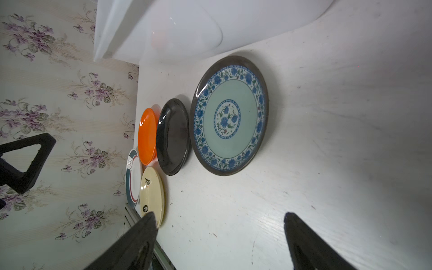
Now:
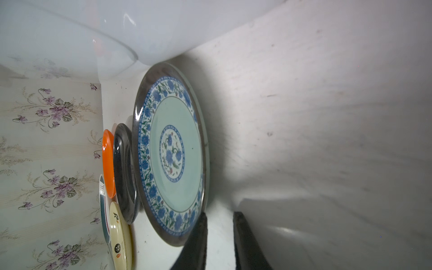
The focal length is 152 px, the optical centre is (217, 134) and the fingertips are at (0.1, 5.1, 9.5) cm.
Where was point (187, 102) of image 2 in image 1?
[248, 81]
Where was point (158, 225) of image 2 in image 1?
[213, 168]
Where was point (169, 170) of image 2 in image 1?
[223, 131]
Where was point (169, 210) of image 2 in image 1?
[221, 159]
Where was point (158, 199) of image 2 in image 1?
[210, 154]
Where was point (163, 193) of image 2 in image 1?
[215, 149]
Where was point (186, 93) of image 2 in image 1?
[249, 74]
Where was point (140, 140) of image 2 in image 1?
[196, 113]
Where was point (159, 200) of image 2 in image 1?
[211, 154]
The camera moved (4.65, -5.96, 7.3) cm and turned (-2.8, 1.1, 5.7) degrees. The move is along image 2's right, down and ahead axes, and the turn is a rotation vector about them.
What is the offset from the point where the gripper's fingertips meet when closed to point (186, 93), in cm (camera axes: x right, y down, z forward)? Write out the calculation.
Same point in image 1: (249, 74)
Lens distortion: small
With the camera's turn undone = (249, 74) rotated by (2.8, -1.1, -5.7) degrees = (240, 63)
Shift in x = 240 - 186 = 54 px
Pixels from centre = 240 - 217 = 23 px
Depth = (focal length * move right - pixels from centre * move ahead) / shift = (152 * 4.65 - 23 * 7.3) / 54 = (706.8 - 167.9) / 54 = 538.9 / 54 = 10.0 cm
Right of the camera ≈ -2.0 cm
Down from the camera ≈ -2.5 cm
From the fingertips = (right, down, depth) - fingertips = (-2.0, -2.5, 10.0) - (0.1, 5.1, 9.5) = (-2.1, -7.6, 0.5) cm
Is that point where the fingertips would close? no
